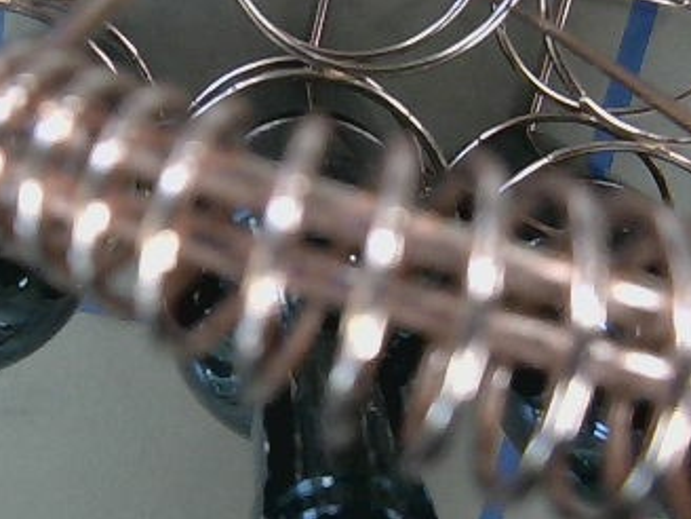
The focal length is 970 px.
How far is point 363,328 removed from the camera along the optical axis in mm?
153

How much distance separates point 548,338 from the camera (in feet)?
0.50

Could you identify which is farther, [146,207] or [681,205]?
[681,205]

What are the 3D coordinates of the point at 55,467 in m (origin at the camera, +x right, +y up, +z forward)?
(-0.122, -0.088, 0.405)

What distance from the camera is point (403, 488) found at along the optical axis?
15.0 centimetres

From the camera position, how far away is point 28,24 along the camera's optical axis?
0.35 m

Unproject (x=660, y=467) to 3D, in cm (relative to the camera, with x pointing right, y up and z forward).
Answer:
(5.1, -3.4, 16.2)

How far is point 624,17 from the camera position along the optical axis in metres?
0.37

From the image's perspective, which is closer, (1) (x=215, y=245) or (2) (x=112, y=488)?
(1) (x=215, y=245)

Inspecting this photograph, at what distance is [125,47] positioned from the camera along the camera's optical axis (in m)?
0.36

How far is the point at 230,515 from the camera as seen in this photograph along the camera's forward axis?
1.369ft

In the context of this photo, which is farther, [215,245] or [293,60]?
[293,60]

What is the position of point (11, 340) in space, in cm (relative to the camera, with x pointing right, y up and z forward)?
(-7.5, -1.8, 21.3)

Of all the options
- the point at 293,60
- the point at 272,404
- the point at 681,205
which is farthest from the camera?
the point at 681,205

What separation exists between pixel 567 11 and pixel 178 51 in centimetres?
14.6

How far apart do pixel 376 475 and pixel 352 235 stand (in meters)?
0.04

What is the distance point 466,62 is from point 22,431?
23.4 centimetres

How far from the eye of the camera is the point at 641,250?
163 millimetres

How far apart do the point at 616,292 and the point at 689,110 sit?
252 mm

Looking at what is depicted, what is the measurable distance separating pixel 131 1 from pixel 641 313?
0.853ft

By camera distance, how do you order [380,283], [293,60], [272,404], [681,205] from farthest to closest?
[681,205] → [293,60] → [272,404] → [380,283]

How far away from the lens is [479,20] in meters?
0.37

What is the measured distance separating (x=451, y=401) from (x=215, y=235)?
0.05m
